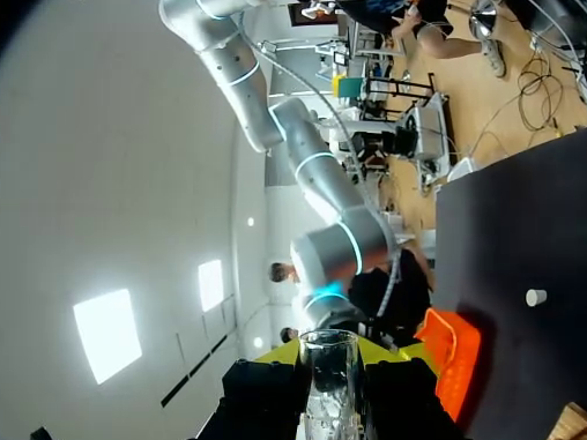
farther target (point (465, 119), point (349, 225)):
point (465, 119)
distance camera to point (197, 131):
2.78 meters
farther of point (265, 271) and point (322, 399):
point (265, 271)
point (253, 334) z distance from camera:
4.20 meters
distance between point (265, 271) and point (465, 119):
4.67 meters
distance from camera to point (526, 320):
0.20 meters
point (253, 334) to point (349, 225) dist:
4.42 meters
